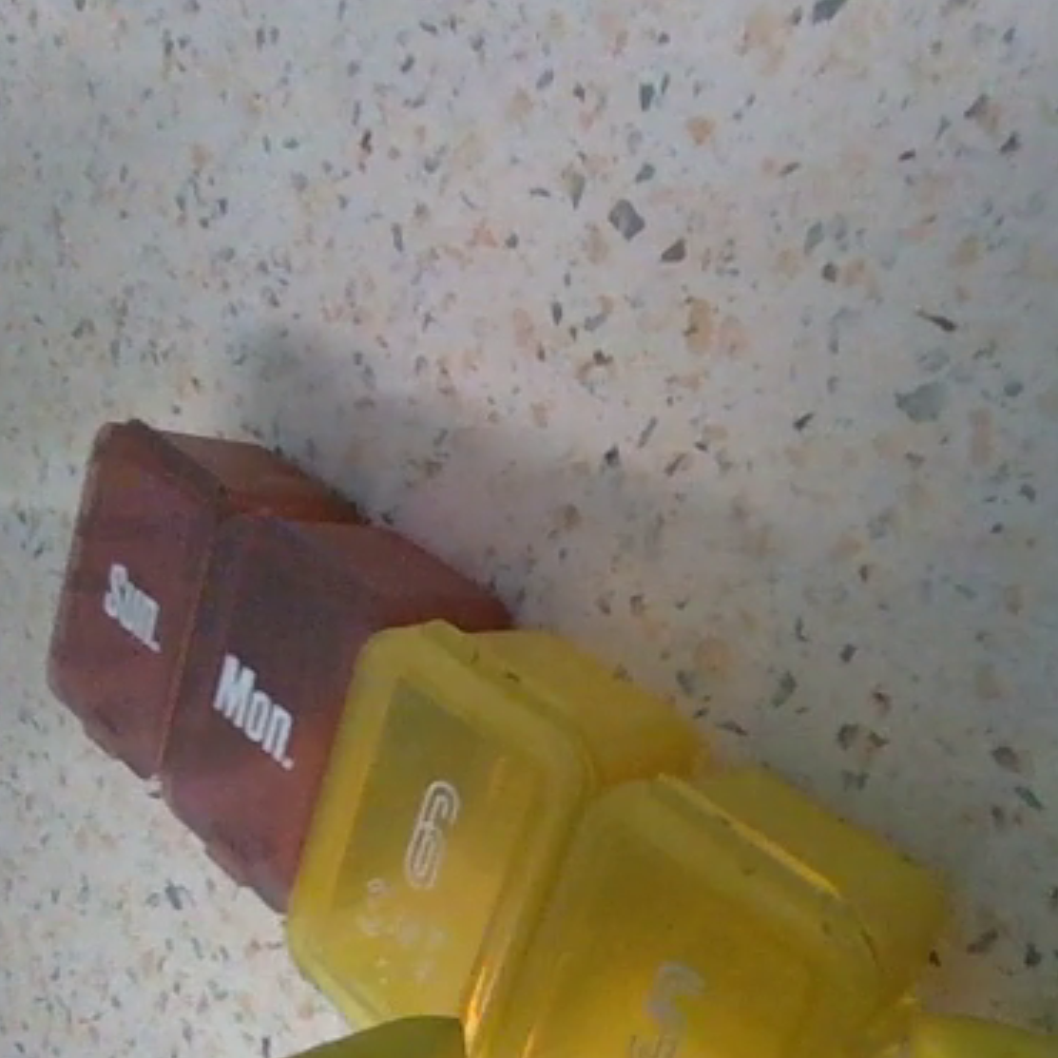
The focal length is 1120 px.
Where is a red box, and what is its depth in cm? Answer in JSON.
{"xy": [300, 591], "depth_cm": 11.6}
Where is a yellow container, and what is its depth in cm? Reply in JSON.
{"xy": [705, 996], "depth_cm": 8.9}
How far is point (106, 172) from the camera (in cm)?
17.5
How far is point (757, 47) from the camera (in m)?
0.11
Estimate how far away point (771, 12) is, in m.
0.11
